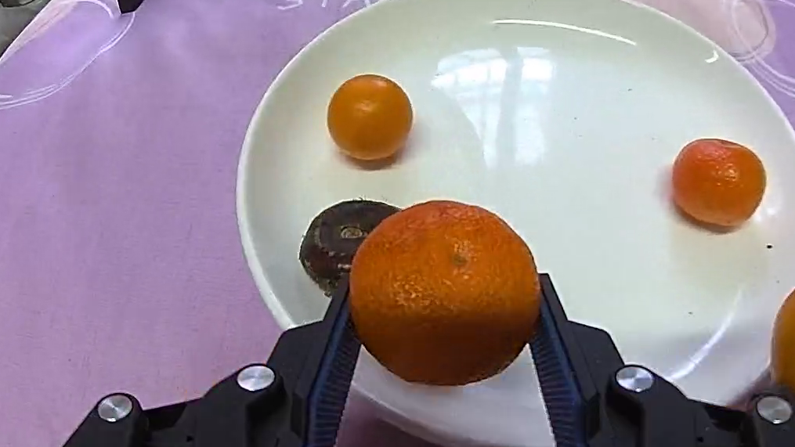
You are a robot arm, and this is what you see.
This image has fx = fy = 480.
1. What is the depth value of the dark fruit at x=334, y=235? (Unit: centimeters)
17 centimeters
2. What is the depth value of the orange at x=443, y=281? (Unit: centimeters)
10 centimeters
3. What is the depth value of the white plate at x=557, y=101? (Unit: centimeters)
24 centimeters
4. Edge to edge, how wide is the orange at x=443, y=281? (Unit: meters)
0.04 meters
